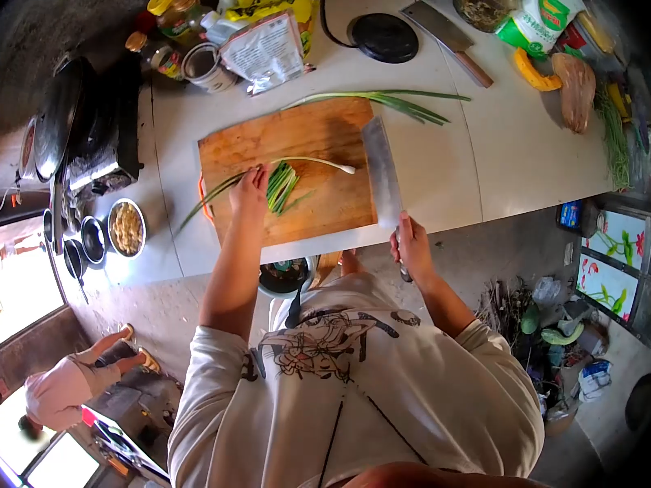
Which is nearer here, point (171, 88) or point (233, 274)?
point (233, 274)

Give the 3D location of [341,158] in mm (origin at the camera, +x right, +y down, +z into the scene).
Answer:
(36, -177, 495)

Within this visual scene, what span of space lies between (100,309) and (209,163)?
2.208 meters

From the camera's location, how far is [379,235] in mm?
535

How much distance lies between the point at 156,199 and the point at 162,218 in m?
0.055

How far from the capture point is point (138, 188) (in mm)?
523

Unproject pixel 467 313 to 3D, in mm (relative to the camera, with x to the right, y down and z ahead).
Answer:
(240, 116, 358)

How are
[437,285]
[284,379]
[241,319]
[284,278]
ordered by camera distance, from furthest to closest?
[284,278] > [437,285] > [241,319] > [284,379]

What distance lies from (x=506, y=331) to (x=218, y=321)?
1691mm

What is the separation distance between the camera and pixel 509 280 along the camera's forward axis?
133.2cm

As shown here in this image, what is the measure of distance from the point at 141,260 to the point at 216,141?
1.393 meters

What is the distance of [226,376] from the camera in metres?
0.236

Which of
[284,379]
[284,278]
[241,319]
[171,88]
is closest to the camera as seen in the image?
[284,379]

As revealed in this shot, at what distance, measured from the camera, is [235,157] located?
1.626 ft

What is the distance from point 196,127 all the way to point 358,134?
0.384 metres

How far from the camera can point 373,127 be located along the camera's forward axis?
435 millimetres

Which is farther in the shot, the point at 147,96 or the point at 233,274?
the point at 147,96

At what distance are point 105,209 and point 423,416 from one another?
0.916 metres

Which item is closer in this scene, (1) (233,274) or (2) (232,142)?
(1) (233,274)

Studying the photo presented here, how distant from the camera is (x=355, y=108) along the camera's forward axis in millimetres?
463

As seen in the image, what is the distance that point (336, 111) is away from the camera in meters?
0.465

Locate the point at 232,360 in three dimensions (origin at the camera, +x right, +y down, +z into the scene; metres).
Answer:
(-0.112, 0.145, 0.269)

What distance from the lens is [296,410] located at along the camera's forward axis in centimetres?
18.4
